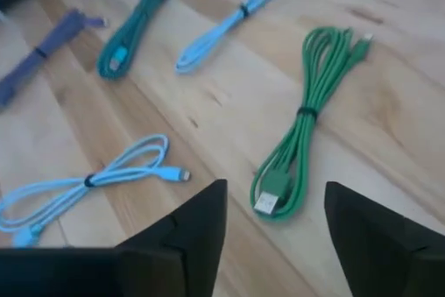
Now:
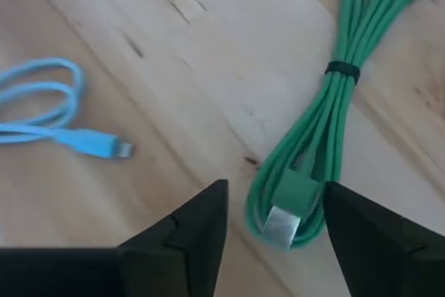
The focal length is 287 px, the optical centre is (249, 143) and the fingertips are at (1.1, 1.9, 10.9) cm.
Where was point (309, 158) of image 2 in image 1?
[286, 164]
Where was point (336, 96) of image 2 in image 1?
[301, 126]
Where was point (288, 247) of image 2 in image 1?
[273, 216]
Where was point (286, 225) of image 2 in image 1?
[269, 202]
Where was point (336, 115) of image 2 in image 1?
[302, 137]
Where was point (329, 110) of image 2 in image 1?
[297, 135]
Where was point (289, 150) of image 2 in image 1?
[273, 159]
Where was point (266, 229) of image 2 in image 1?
[257, 207]
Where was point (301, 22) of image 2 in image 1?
[282, 92]
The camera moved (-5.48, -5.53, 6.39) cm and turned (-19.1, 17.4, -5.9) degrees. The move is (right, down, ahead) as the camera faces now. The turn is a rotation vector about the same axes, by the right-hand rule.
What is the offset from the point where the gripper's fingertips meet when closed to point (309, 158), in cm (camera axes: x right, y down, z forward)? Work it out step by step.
In image 1: (286, 164)
Lens distortion: small
With the camera's turn undone = (286, 164) rotated by (19.1, -17.4, 5.9) degrees = (200, 65)
Disparity in x = 200 - 309 = -109 px
Pixels from centre = 200 - 249 = -49 px
Depth = (focal length × move right - pixels from centre × move ahead) / disparity = (287 × (-5.48) - (-49) × 6.39) / (-109) = (-1572.76 - (-313.11)) / (-109) = -1259.65 / (-109) = 11.6 cm
Right of the camera = (x - centre x) × depth / focal length = (309 - 249) × 11.6 / 287 = 2.4 cm
Down from the camera = (y - centre y) × depth / focal length = (158 - 143) × 11.6 / 287 = 0.6 cm
Offset = (right, down, depth) - fingertips = (2.4, 0.6, 11.6) - (1.1, 1.9, 10.9) = (1.3, -1.3, 0.7) cm
Would the fingertips close on that exact spot? maybe
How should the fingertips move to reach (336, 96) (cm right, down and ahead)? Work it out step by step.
In image 1: (301, 126)
Lens distortion: small
With the camera's turn undone = (301, 126) rotated by (19.1, -17.4, 5.9) degrees = (220, 26)
Disparity in x = 220 - 336 = -116 px
Pixels from centre = 220 - 249 = -29 px
Depth = (focal length × move right - pixels from centre × move ahead) / disparity = (287 × (-5.48) - (-29) × 6.39) / (-116) = (-1572.76 - (-185.31)) / (-116) = -1387.45 / (-116) = 12.0 cm
Right of the camera = (x - centre x) × depth / focal length = (336 - 249) × 12.0 / 287 = 3.6 cm
Down from the camera = (y - centre y) × depth / focal length = (96 - 143) × 12.0 / 287 = -2.0 cm
Offset = (right, down, depth) - fingertips = (3.6, -2.0, 12.0) - (1.1, 1.9, 10.9) = (2.5, -3.9, 1.1) cm
Would the fingertips close on that exact spot? no
